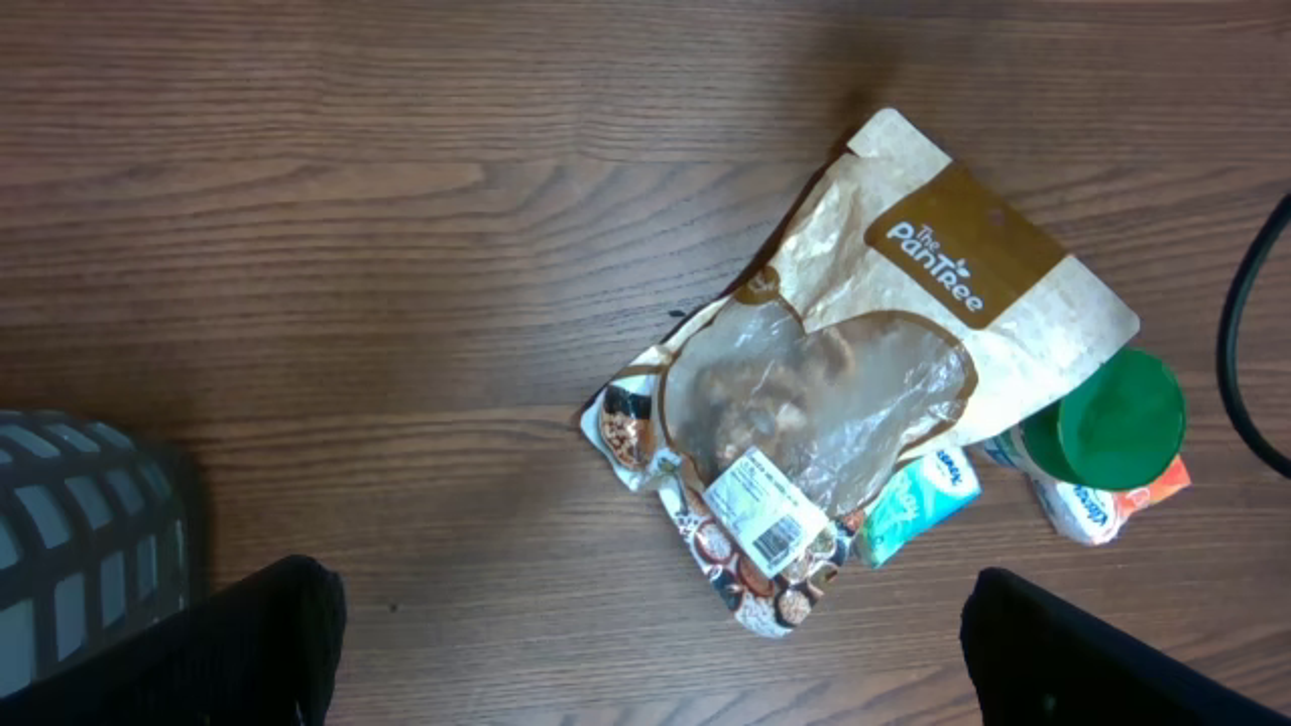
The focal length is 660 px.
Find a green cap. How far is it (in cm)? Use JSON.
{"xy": [1104, 436], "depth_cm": 28.8}
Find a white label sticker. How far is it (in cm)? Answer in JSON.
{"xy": [773, 521], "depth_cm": 29.2}
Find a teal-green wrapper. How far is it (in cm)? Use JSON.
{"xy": [934, 487], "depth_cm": 33.4}
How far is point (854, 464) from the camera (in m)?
0.294
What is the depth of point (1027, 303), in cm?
28.8
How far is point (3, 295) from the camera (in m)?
0.294
